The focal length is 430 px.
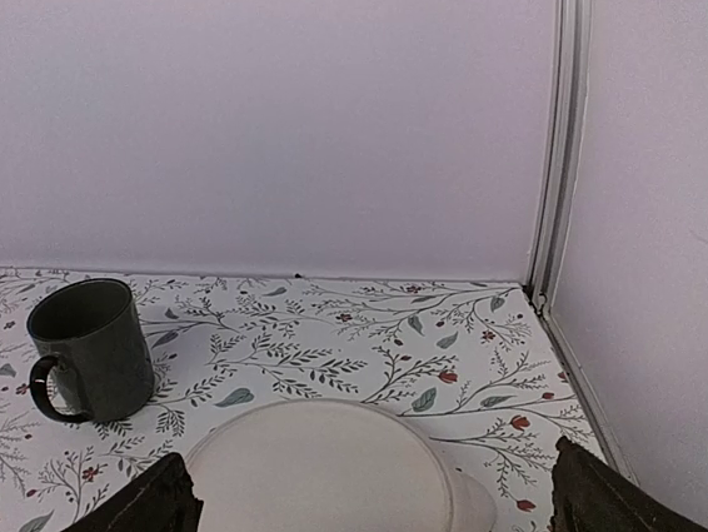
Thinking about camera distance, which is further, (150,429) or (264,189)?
(264,189)

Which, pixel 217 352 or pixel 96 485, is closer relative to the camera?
pixel 96 485

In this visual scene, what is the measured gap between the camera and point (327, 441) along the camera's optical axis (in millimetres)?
250

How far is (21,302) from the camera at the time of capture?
441mm

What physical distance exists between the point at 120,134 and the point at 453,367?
46.7 cm

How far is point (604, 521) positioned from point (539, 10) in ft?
1.554

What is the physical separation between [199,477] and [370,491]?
0.332ft

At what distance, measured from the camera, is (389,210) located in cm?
48.7

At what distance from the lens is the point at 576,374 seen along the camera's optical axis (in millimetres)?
344

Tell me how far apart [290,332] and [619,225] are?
320 millimetres

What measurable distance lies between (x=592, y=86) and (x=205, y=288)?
0.480 m

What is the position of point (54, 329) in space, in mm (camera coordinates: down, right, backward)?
(52, -242, -284)

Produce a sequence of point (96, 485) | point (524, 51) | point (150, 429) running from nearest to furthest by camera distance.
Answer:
point (96, 485), point (150, 429), point (524, 51)

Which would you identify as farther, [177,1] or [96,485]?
[177,1]

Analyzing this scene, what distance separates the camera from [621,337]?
0.318 metres

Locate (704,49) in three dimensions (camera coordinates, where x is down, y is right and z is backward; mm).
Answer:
(-142, 229, -187)

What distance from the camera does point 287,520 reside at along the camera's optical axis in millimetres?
198

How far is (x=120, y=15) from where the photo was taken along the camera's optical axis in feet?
1.307

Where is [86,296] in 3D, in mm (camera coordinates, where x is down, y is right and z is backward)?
(26, -224, -310)

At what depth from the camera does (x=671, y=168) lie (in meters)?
0.247

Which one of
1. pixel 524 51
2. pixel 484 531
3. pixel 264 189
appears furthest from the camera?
pixel 264 189

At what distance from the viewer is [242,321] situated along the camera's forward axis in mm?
418

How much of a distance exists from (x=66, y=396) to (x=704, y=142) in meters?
0.485
